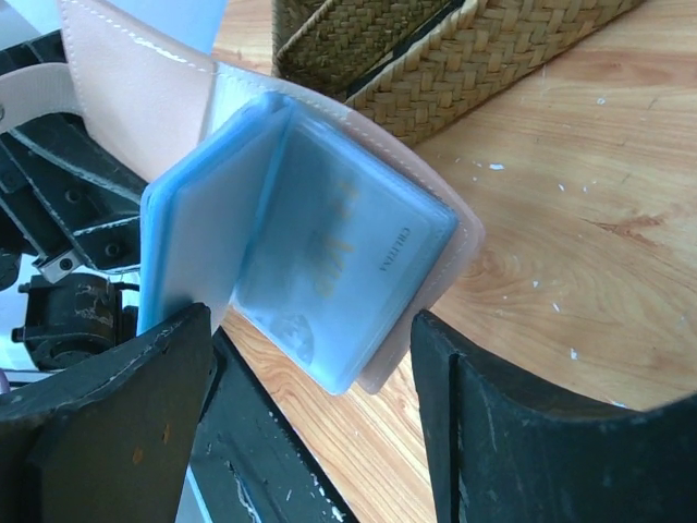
Query: Calculate the distance from pixel (362, 461) to pixel (449, 269). Measure in inches.
Result: That's roughly 7 inches.
Query: From where this photo was taken, how far away is pixel (411, 69), in inches?
Result: Looks like 9 inches.
Query: Based on this photo, what's the distance between pixel (251, 453) and pixel (48, 112), in inches?
Result: About 11 inches, straight-line.
Query: Please report the distance between the lens and pixel (243, 27). Measure in inches.
Result: Somewhere near 22 inches.
Query: I want to know how far pixel (676, 121) is from the camera. Measure in inches.
Result: Roughly 7 inches from the viewpoint.
